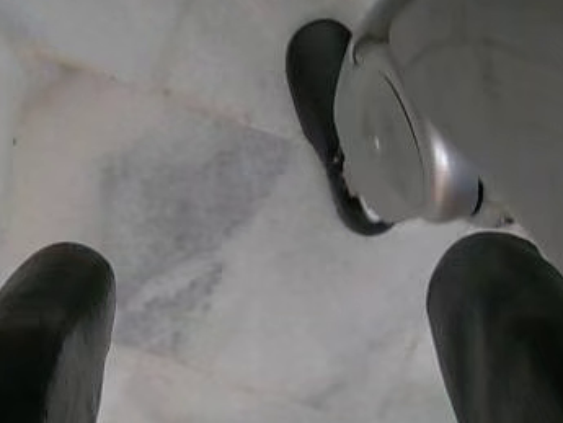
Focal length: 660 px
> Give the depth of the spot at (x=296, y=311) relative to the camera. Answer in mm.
Somewhere near 618 millimeters.
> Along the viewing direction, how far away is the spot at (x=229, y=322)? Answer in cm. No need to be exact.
Maybe 62 centimeters.
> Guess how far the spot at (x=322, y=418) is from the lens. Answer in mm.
It's roughly 641 millimeters from the lens.
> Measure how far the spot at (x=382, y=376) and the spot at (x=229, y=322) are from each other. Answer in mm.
That's roughly 156 millimeters.
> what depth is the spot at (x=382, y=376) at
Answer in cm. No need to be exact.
Approximately 63 centimeters.
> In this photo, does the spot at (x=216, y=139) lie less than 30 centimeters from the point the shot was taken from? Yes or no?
No
